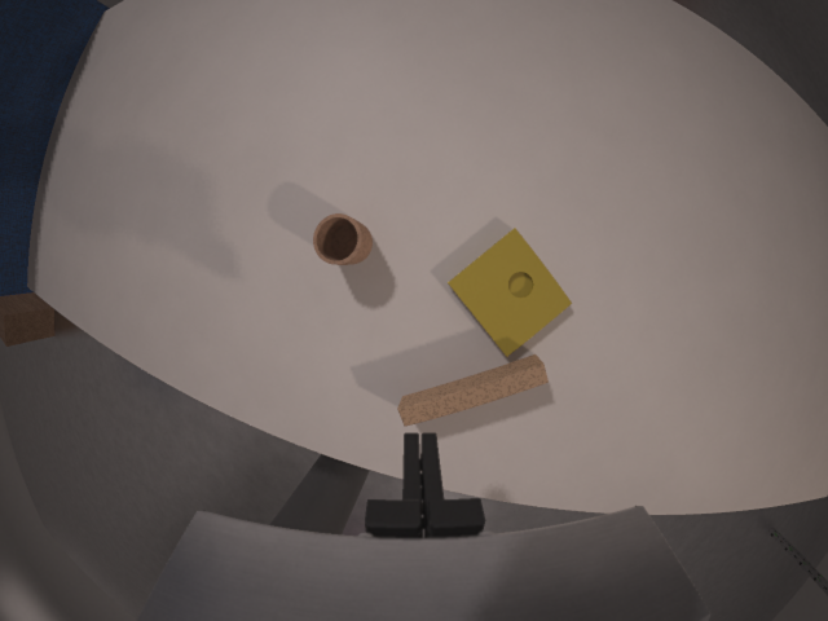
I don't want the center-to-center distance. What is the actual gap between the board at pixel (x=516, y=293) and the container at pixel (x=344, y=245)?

About 5.5 centimeters

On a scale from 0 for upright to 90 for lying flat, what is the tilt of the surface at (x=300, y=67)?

About 90 degrees

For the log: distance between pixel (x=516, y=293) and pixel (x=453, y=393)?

About 7.6 centimeters

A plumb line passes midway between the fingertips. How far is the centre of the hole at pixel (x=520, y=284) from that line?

About 8.9 centimeters

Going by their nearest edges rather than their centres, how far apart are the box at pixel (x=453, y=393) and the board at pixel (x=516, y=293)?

About 0.7 centimeters

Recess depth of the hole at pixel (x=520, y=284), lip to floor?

About 0.3 centimeters

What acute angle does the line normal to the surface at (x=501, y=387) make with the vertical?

About 1 degree

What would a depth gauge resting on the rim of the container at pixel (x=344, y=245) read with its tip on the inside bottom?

About 2.5 centimeters

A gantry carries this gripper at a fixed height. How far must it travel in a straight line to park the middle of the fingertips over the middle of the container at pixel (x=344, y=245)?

About 11.1 centimeters

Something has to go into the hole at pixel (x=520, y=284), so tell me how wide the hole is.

About 1.7 centimeters

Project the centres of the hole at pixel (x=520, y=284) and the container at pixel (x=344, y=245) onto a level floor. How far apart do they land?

About 11.5 centimeters

